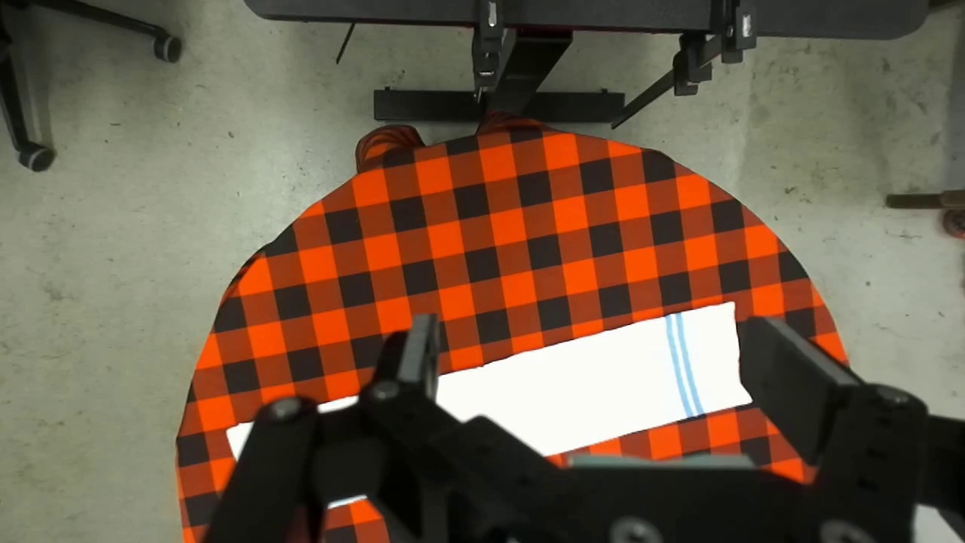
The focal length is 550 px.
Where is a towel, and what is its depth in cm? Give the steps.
Pixel: (595, 378)
Opposite edges: (581, 337), (608, 440)
Size in the image = √((608 - 581)² + (440 - 337)²) = 106 px
Real size ≈ 14.4 cm
Depth = focal length × real size / size in the image = 550 × 14.4 / 106 = 74.7 cm
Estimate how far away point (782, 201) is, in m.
1.547
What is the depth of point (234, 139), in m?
1.439
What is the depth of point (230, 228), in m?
1.468
